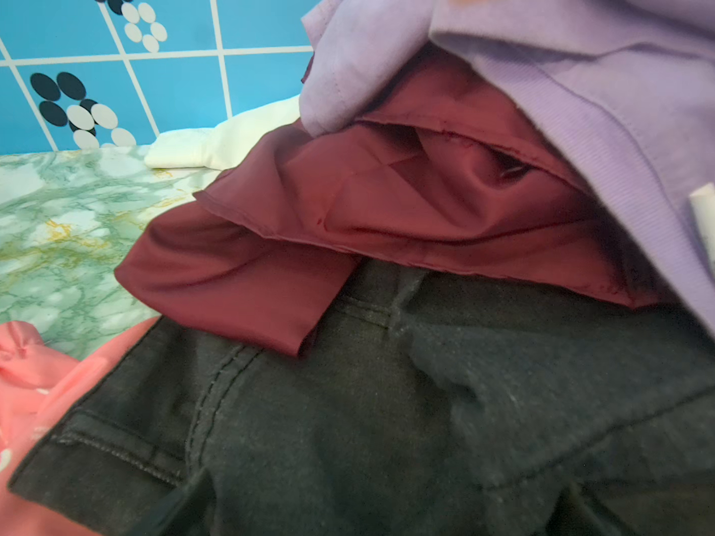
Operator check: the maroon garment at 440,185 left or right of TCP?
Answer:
Right.
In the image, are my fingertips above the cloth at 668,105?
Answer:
No.
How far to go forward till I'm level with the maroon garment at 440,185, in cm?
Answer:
7.2 cm.
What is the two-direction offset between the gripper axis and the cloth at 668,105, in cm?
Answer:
Right: 8.3 cm, then up: 8.9 cm.
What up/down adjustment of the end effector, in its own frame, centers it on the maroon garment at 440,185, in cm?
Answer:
Up: 6.4 cm.
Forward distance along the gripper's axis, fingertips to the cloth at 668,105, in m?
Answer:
0.045 m.
